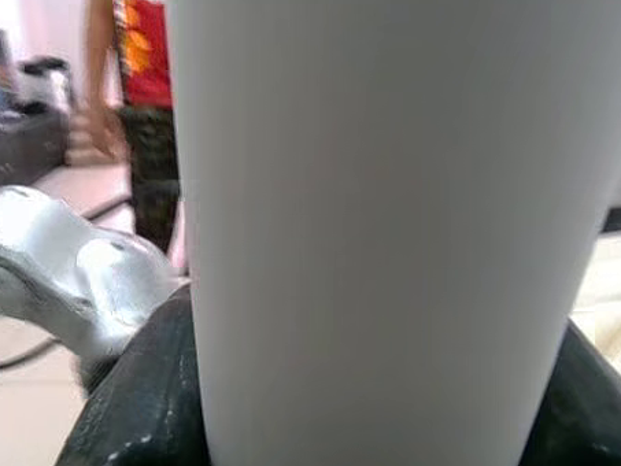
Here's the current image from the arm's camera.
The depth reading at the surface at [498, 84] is 4.5 cm.
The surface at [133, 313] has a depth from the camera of 25.3 cm.
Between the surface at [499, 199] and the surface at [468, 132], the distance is 0.7 cm.
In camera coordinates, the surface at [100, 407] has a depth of 5.8 cm.
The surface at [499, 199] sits 4.9 cm from the camera.
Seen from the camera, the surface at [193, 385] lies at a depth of 6.0 cm.
